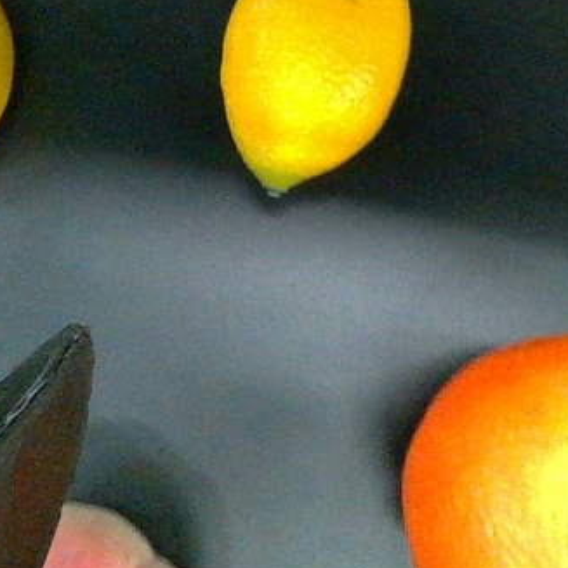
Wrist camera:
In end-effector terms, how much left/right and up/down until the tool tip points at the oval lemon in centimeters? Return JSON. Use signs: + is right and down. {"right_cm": -0.8, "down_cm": -0.4}
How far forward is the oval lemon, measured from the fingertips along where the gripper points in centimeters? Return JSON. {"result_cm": 12.3}
